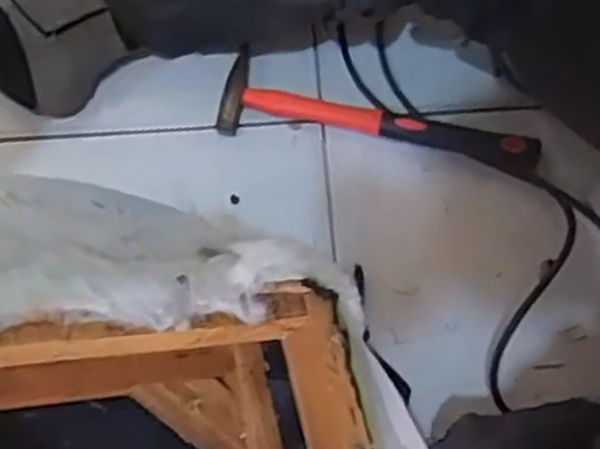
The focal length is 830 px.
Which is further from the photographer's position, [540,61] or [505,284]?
[505,284]

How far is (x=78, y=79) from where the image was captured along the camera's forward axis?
26.59 inches

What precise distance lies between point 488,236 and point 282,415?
236 mm

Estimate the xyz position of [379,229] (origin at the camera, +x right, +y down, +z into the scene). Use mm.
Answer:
(66, 4, 687)

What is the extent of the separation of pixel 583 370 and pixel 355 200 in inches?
8.91

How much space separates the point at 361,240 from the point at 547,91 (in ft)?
0.619

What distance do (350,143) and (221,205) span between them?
12.1 centimetres

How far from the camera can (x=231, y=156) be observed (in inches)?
27.51

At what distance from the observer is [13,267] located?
1.347 feet

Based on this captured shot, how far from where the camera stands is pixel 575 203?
0.698 meters

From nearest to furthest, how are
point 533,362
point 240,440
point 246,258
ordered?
1. point 246,258
2. point 240,440
3. point 533,362

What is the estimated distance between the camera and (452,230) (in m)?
0.686

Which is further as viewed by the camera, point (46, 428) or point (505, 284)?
point (505, 284)

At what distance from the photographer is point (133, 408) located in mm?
537

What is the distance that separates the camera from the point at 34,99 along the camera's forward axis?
2.204 ft

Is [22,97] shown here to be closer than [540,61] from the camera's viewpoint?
No

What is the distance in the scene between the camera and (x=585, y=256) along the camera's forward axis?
68.8 centimetres

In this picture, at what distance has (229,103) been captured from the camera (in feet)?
2.302

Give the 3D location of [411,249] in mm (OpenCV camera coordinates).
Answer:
(91, 21, 683)

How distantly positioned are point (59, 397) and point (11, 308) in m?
0.135

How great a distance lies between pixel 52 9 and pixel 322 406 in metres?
0.378

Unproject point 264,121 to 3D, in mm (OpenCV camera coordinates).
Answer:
(-31, -88, 712)

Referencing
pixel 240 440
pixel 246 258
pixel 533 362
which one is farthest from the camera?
pixel 533 362
